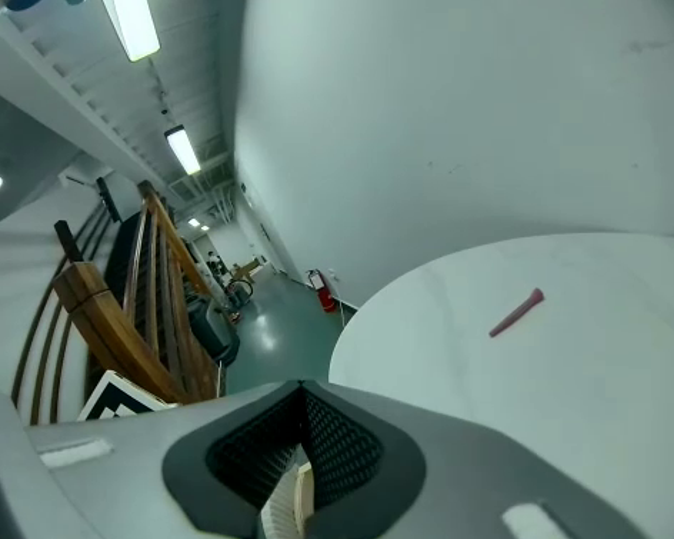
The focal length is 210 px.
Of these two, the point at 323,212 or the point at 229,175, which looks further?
the point at 229,175

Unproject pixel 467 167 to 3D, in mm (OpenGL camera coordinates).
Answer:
(349, 265, -515)

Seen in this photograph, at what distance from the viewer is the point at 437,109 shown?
18.95 inches

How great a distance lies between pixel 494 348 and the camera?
255 millimetres

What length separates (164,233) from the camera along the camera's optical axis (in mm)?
2012

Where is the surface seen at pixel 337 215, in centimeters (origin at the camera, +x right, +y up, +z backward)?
(0.7, 31.6, -124.9)

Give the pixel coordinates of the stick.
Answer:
(516, 312)

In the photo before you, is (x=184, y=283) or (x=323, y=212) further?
(x=184, y=283)

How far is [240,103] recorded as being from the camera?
4.778 feet

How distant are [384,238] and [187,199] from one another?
391.6 cm

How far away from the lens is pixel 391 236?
945 millimetres

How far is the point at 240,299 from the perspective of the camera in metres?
3.507

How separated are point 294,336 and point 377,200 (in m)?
1.593

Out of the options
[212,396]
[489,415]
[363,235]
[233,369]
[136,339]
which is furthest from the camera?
[233,369]

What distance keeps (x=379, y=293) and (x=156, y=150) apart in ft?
10.011

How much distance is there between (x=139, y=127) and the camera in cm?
139.6

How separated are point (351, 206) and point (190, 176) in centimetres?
313.5

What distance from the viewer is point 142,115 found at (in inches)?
50.25
